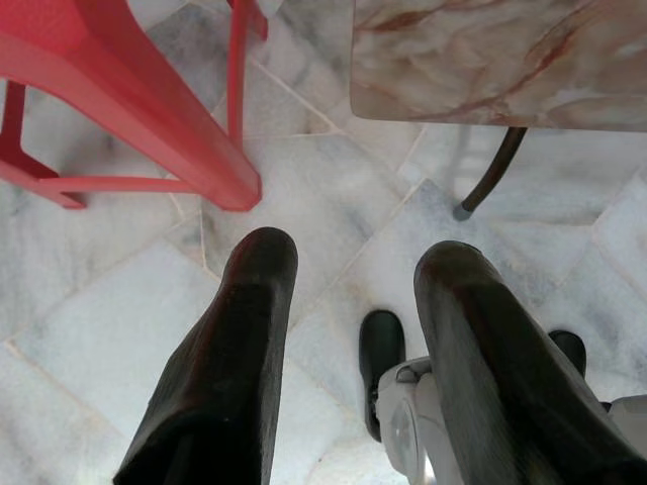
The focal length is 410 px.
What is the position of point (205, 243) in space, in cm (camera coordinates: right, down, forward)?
(-19.6, 0.4, 67.7)

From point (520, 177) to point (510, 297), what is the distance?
673 mm

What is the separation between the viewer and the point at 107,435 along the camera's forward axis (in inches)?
25.98

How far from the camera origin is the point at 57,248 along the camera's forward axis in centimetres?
68.9

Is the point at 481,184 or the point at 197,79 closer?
the point at 481,184

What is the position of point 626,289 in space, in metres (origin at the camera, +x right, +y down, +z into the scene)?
(0.484, 0.079, 0.652)

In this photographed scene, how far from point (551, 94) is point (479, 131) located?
340 millimetres

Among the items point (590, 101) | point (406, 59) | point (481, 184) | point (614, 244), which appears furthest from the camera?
point (614, 244)

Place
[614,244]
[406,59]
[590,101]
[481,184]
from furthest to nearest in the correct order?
[614,244] > [481,184] > [590,101] > [406,59]

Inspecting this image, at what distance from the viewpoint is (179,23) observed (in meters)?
0.711

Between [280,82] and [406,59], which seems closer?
[406,59]

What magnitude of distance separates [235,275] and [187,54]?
0.735 m

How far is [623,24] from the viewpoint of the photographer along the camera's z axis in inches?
10.12

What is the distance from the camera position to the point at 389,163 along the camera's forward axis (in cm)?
67.8

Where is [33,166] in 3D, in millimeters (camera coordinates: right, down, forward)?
(-422, -108, 595)

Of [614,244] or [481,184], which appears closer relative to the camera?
[481,184]

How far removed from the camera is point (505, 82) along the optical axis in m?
0.332

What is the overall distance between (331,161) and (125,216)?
1.167ft

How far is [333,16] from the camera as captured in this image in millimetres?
705

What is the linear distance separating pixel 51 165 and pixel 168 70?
446 mm

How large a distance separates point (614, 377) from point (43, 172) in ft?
3.068

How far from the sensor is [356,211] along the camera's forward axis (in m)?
0.673

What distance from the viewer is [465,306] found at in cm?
7.5
